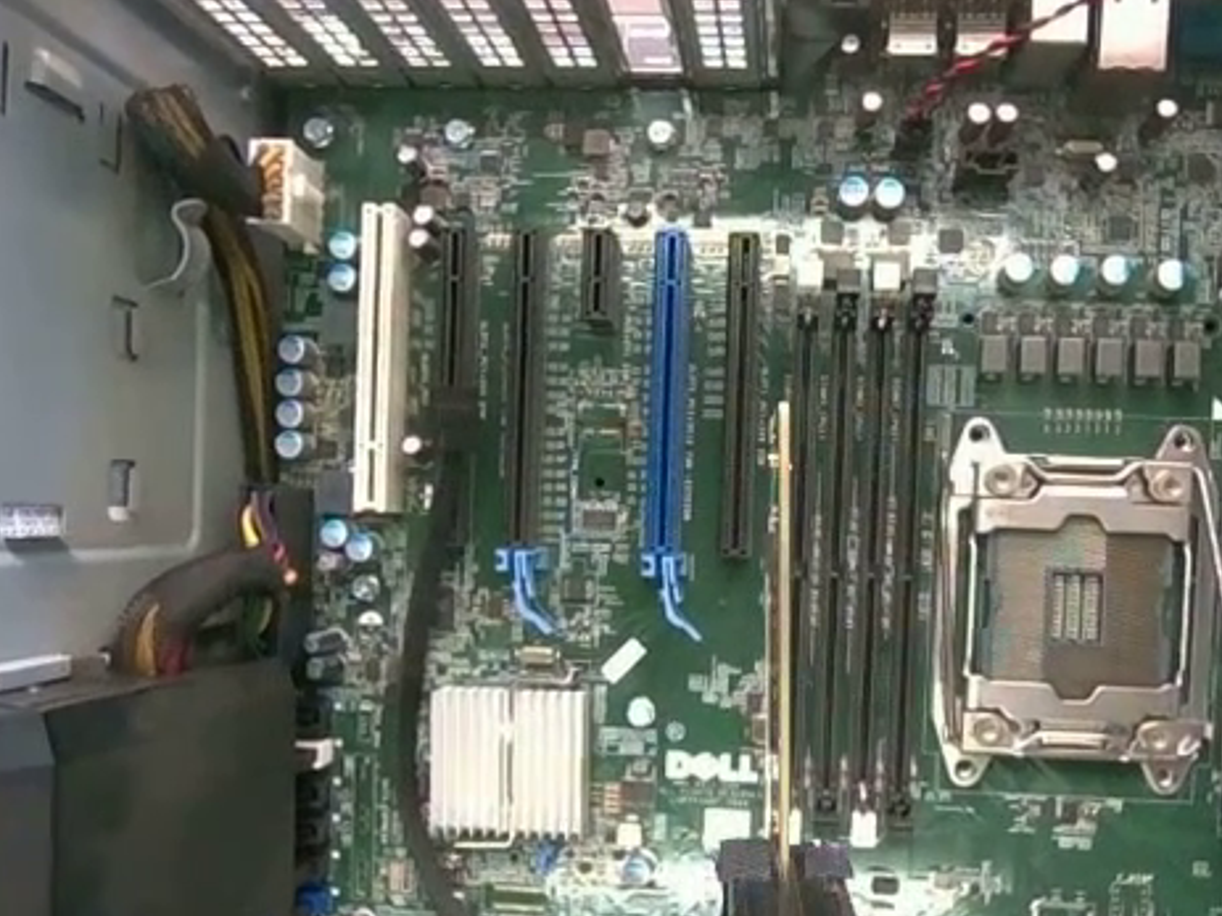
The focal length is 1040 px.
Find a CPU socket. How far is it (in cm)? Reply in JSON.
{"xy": [1075, 558], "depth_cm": 28.8}
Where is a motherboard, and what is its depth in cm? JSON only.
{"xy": [932, 489], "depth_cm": 29.2}
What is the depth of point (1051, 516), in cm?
28.5
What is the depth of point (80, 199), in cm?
22.7
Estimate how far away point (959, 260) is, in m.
0.290
